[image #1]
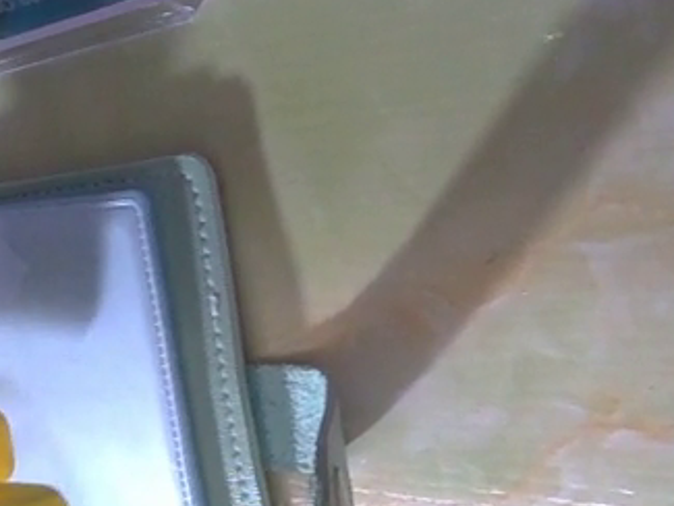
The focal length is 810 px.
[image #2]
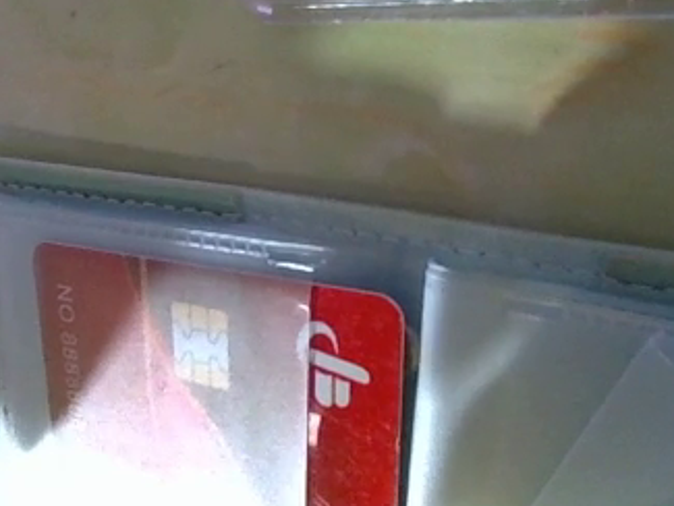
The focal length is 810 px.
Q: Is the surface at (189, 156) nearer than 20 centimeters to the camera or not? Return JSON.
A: {"answer": true}
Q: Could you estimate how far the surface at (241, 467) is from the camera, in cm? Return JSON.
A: {"answer_cm": 10.5}
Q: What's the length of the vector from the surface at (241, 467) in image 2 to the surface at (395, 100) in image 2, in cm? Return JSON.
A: {"answer_cm": 5.1}
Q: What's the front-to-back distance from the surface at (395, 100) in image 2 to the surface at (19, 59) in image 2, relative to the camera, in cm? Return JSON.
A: {"answer_cm": 2.3}
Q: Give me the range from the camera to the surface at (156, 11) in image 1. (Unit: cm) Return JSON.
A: {"answer_cm": 14.7}
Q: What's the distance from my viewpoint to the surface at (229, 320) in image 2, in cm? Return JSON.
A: {"answer_cm": 10.0}
